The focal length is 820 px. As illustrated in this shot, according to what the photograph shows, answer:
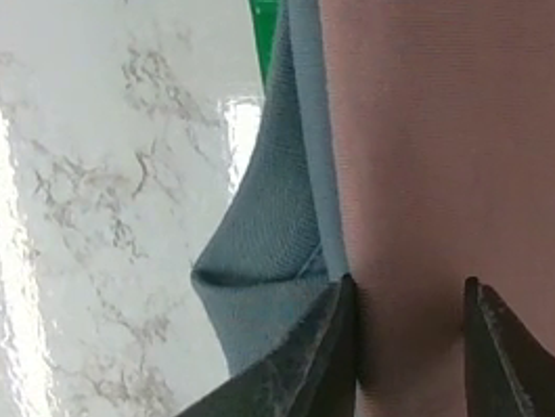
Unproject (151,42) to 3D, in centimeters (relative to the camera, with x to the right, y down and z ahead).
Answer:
(-3.5, -4.7, 24.1)

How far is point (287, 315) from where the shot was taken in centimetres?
16.1

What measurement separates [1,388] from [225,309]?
16.1 centimetres

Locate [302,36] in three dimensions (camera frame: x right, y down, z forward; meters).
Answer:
(0.005, -0.030, 0.143)

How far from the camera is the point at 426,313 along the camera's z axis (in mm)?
151

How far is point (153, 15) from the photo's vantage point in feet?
0.781

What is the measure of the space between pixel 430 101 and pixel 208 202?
0.113 meters

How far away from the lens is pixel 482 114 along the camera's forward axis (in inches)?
6.04

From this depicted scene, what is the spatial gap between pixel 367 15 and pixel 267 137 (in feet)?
0.098

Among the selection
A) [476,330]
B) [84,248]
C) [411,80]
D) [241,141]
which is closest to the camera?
[476,330]

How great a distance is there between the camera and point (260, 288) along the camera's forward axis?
16.2 cm

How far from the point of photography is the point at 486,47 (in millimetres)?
151

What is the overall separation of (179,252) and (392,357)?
11.9cm

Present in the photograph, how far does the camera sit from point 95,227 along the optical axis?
0.868ft

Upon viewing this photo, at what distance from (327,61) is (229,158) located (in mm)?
102

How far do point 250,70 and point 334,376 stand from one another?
5.35 inches

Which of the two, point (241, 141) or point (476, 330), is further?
point (241, 141)

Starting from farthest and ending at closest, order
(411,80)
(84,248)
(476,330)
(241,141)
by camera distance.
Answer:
(84,248) > (241,141) > (411,80) > (476,330)

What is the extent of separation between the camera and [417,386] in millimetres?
152

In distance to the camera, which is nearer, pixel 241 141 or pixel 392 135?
pixel 392 135

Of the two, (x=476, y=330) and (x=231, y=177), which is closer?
(x=476, y=330)

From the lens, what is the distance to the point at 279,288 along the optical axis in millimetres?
160

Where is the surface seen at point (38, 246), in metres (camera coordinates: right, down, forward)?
(-0.074, 0.012, 0.274)
